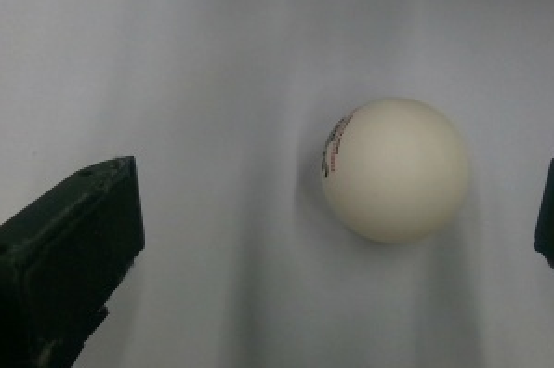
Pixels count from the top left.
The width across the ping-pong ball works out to 0.038 m.
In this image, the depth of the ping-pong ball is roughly 0.097 m.
